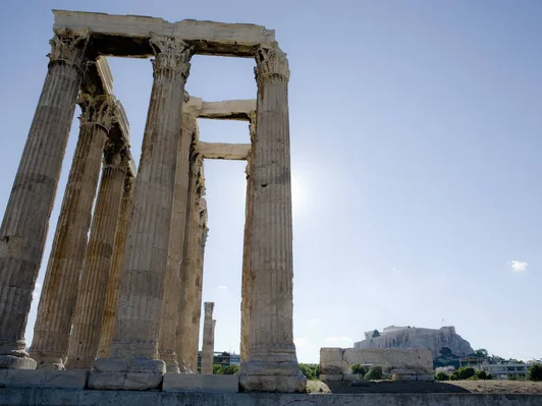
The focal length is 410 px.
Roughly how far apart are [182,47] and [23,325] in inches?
546

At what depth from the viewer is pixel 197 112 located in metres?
25.5

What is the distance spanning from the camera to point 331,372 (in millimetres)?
22628

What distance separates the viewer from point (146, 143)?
1757cm

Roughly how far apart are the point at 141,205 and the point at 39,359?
28.1 feet

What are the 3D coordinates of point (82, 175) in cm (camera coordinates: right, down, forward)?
(-1005, -146, 2167)

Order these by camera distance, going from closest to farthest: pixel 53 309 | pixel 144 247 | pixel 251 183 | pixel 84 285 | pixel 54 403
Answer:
pixel 54 403
pixel 144 247
pixel 53 309
pixel 84 285
pixel 251 183

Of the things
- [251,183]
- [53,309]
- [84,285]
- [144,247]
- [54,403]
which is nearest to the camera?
[54,403]

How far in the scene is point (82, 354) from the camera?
69.6 feet

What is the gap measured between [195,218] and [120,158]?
6371 mm

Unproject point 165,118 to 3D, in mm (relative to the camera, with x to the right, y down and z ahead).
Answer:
(-4645, -3721, 18024)

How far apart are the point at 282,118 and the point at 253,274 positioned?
7.21 meters

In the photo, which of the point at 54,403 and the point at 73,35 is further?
the point at 73,35

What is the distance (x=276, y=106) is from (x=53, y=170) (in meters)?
10.0

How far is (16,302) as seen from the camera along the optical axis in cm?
1489

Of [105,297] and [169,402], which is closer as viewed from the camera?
[169,402]

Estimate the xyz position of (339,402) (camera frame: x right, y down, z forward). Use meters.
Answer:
(2.08, 6.05, 12.54)

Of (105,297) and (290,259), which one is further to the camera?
(105,297)

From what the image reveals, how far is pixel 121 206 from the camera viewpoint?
29823 mm

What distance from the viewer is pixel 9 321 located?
14495mm

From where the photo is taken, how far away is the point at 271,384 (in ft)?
44.8

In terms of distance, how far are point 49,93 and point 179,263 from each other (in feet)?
34.2

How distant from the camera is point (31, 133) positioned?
17.3 m
